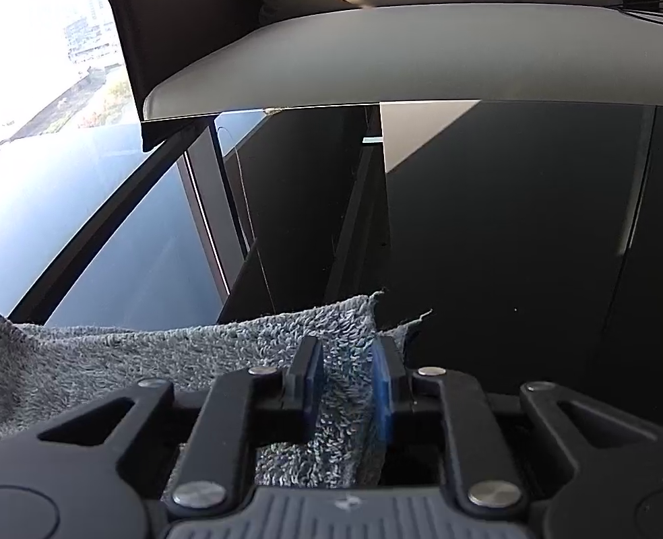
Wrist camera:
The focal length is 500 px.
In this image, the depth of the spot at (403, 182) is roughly 0.286 m.
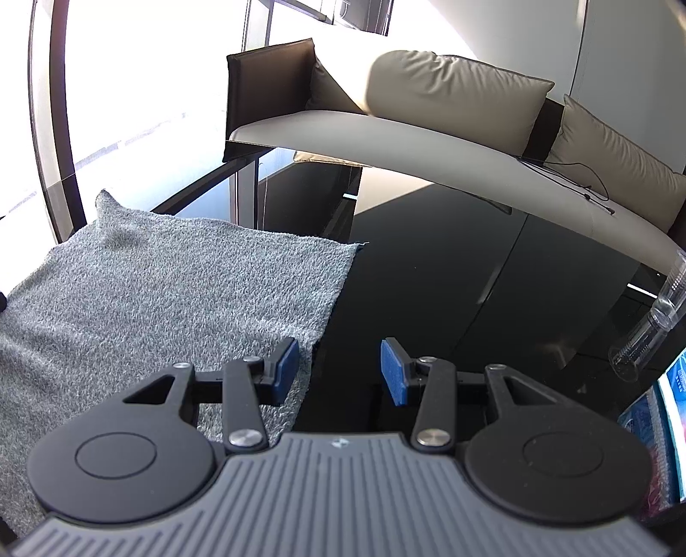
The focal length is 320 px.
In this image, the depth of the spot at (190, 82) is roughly 1.414 m.
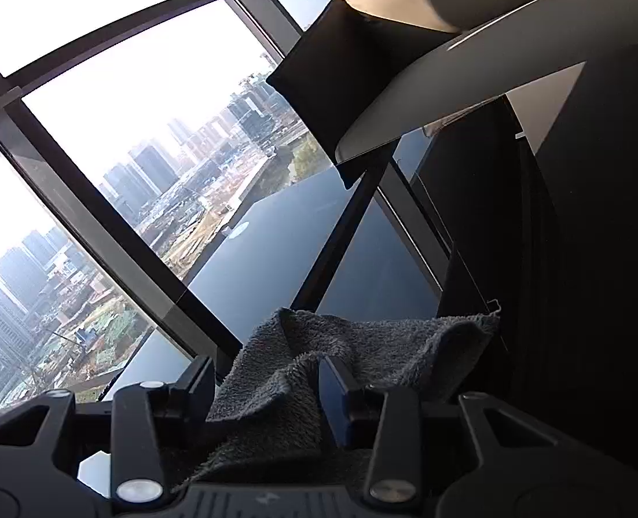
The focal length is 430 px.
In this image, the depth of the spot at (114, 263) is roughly 1.154 m.
